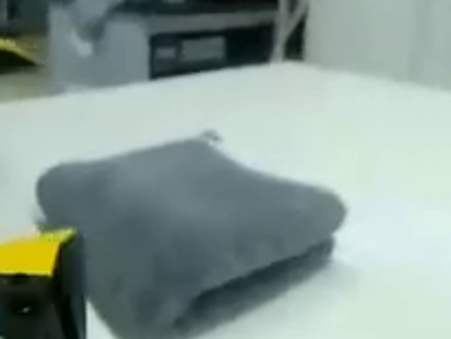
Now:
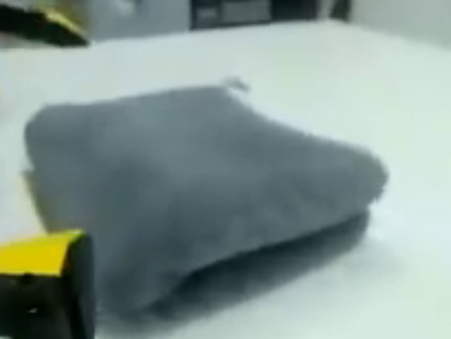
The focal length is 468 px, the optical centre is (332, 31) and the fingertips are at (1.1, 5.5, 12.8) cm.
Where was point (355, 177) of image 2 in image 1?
[321, 211]
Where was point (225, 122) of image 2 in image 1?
[208, 172]
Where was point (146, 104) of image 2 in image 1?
[133, 159]
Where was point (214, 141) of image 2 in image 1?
[203, 189]
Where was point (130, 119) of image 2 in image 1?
[121, 173]
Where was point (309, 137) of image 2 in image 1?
[280, 180]
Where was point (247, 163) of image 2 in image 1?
[233, 206]
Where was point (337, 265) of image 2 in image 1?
[311, 289]
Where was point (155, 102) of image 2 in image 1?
[140, 156]
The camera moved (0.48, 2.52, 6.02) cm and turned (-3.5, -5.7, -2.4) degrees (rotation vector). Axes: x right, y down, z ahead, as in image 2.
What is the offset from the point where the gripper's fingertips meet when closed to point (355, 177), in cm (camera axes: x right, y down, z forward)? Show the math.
Same point in image 1: (321, 211)
Lens distortion: too large to triangulate
Estimated depth ~ 25.0 cm
Right of the camera ~ 1.3 cm
Down from the camera ~ 8.1 cm
Offset = (right, down, depth) - fingertips = (1.3, 8.1, 25.0) - (1.1, 5.5, 12.8) = (0.2, 2.6, 12.2) cm
Between the fingers? no
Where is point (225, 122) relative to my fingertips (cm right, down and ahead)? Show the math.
Same point in image 1: (208, 172)
Lens distortion: too large to triangulate
Estimated depth ~ 29.6 cm
Right of the camera ~ -7.0 cm
Down from the camera ~ 5.9 cm
Offset = (right, down, depth) - fingertips = (-7.0, 5.9, 29.6) - (1.1, 5.5, 12.8) = (-8.1, 0.4, 16.8) cm
Between the fingers? no
